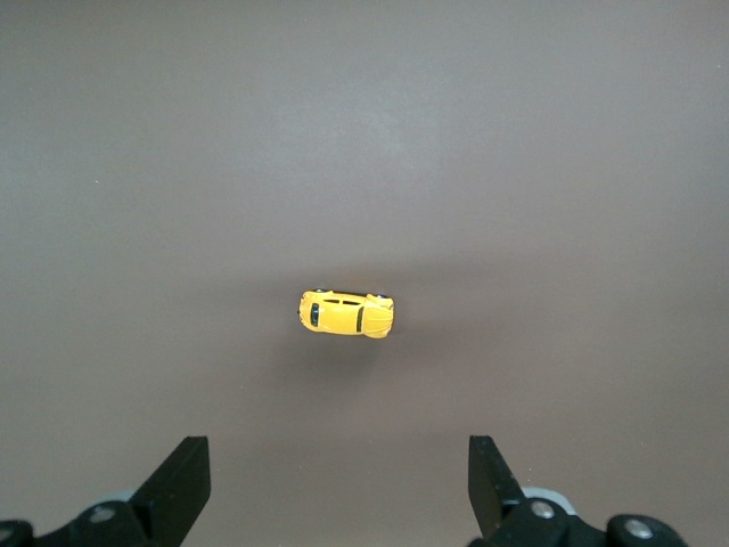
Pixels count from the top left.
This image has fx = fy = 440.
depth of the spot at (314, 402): 0.534 metres
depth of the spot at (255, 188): 0.488 metres
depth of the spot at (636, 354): 0.523 metres
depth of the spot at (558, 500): 0.555 metres
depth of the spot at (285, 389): 0.530 metres
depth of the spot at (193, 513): 0.135 metres
